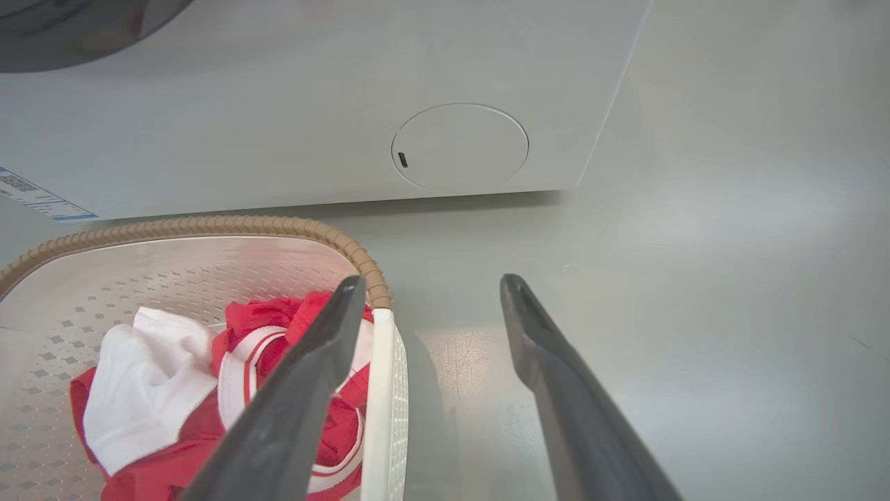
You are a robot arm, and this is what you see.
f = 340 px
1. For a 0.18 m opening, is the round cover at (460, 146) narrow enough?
Yes.
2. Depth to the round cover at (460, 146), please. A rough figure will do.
11 in.
